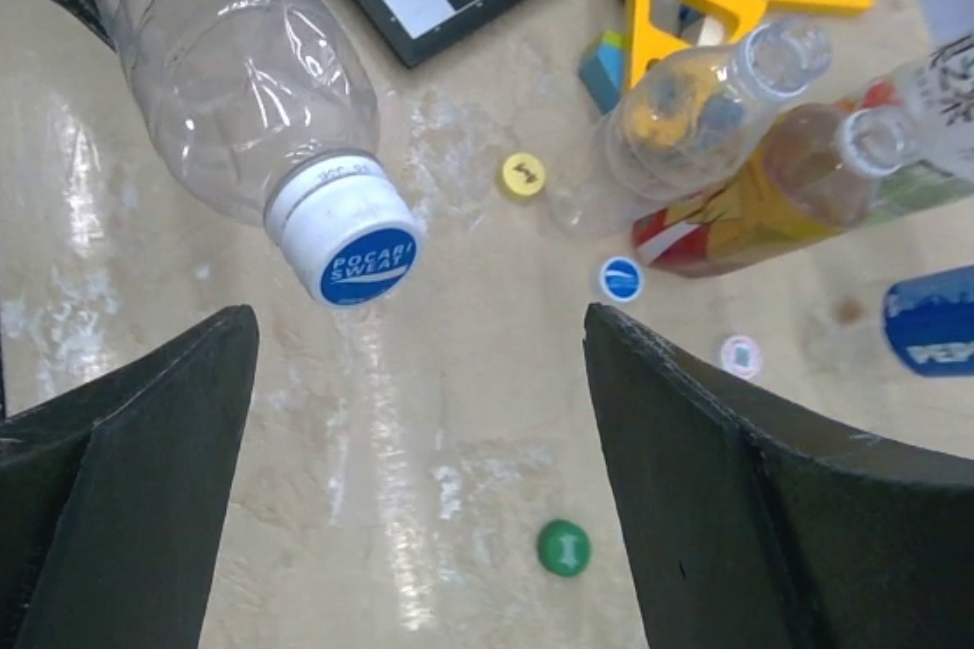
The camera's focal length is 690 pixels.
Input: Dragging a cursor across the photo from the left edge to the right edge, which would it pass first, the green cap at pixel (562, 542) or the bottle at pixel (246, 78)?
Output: the bottle
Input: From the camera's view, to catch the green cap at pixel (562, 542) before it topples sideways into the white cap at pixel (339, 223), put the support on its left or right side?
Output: left
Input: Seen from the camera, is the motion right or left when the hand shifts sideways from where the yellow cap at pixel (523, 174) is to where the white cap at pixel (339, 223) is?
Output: left
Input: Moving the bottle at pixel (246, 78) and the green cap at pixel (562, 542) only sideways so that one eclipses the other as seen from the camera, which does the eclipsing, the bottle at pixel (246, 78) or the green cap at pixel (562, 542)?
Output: the bottle
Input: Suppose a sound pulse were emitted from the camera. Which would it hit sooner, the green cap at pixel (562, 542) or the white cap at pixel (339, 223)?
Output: the white cap
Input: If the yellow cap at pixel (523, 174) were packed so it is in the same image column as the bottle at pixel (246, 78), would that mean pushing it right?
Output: no
